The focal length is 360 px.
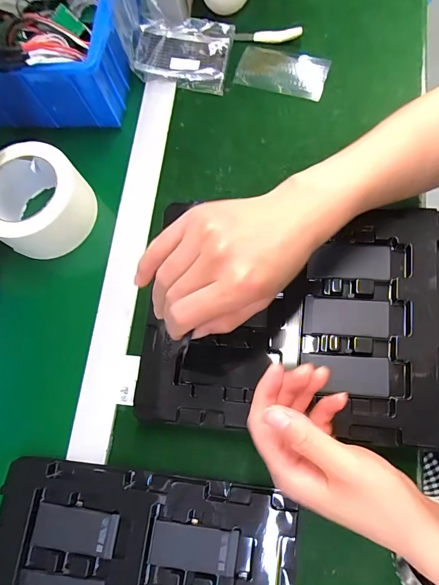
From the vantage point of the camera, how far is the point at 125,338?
0.38 metres

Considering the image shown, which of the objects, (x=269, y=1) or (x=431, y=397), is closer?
(x=431, y=397)

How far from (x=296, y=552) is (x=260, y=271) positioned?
0.25 meters

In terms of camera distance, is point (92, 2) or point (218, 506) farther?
point (92, 2)

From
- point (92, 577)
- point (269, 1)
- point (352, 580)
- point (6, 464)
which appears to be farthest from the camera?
point (269, 1)

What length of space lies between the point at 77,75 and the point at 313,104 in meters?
0.26

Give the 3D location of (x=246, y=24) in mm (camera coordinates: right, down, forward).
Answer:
(37, -332, 500)

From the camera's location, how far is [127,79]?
47.7 cm

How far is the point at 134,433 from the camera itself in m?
0.35

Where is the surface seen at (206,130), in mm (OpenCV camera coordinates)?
(-12, -189, 462)

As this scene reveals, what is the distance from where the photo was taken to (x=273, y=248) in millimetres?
240

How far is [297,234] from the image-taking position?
0.25m

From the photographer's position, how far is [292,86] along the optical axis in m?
0.46

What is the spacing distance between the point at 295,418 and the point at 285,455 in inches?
1.20

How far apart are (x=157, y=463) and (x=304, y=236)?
25.1 cm

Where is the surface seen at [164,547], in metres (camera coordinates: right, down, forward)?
(-0.049, 0.228, 0.295)

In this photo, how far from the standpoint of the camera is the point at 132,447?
0.34 m

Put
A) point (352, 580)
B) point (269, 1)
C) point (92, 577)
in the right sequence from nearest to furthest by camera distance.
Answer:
point (352, 580)
point (92, 577)
point (269, 1)

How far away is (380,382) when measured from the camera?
11.59 inches

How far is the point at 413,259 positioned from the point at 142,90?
0.38 meters

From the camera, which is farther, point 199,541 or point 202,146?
point 202,146

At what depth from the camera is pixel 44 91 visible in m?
0.44
